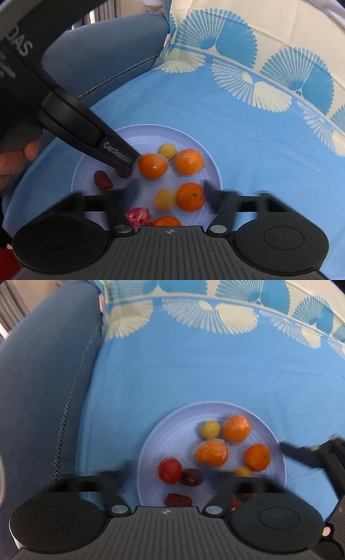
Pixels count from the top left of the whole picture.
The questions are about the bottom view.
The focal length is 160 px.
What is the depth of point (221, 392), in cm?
24.9
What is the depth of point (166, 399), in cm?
24.8
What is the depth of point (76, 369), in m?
0.24
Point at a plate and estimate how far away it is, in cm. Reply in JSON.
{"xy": [163, 431], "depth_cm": 20.5}
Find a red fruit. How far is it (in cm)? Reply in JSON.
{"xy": [170, 470], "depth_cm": 17.0}
